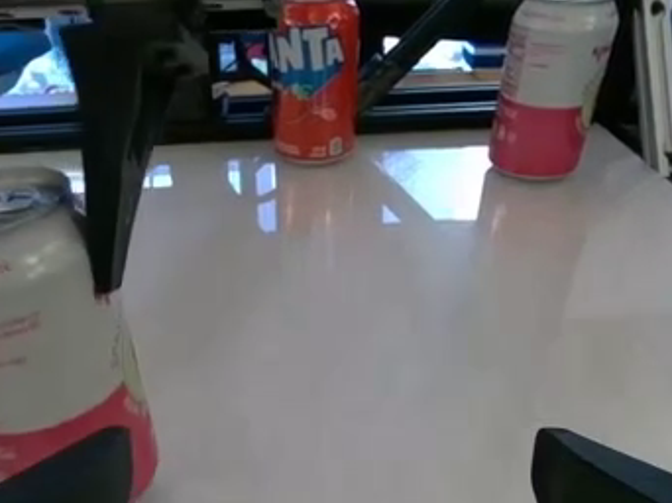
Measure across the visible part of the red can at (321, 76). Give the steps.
Real span ≈ 6.3 cm
Endpoints: (274, 76), (356, 76)
Span in pixels = 356 - 274 = 82 px
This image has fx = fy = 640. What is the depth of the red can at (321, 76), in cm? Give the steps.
Distance = focal length · real span / span in pixels = 640 · 6.3 / 82 = 49.2 cm
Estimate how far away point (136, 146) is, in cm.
18.0
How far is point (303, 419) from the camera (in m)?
0.30
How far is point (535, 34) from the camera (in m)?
0.42
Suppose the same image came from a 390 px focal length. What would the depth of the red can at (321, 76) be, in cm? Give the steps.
Distance = focal length · real span / span in pixels = 390 · 6.3 / 82 = 30.0 cm
